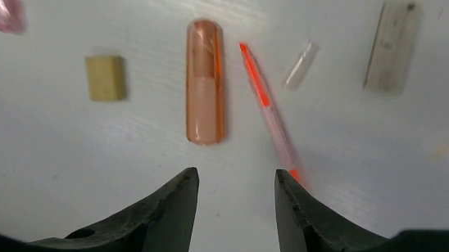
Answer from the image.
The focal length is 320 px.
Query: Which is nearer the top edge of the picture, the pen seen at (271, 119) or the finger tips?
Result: the pen seen at (271, 119)
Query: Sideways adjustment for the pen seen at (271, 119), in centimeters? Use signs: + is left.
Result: -2.2
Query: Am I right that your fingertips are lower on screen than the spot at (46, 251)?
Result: no
